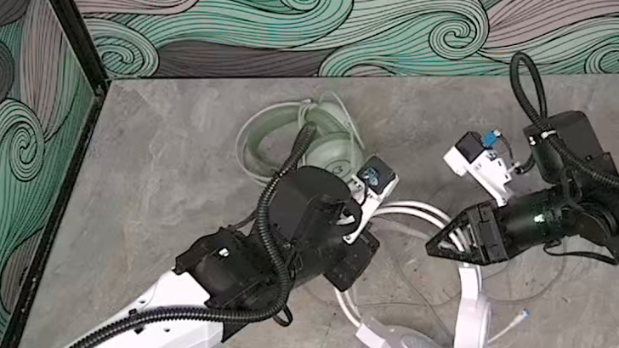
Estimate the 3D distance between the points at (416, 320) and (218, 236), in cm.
45.8
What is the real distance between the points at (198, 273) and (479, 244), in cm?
30.6
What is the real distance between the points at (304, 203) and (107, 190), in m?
0.655
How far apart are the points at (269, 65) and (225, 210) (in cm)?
34.2
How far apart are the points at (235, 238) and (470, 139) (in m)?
0.293
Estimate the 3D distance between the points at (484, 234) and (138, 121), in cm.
77.4
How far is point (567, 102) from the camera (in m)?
1.223
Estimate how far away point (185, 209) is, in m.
1.053
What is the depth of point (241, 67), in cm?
126.3
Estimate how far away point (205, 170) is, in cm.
110.7
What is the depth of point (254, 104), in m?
1.214
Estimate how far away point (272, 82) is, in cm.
125.1
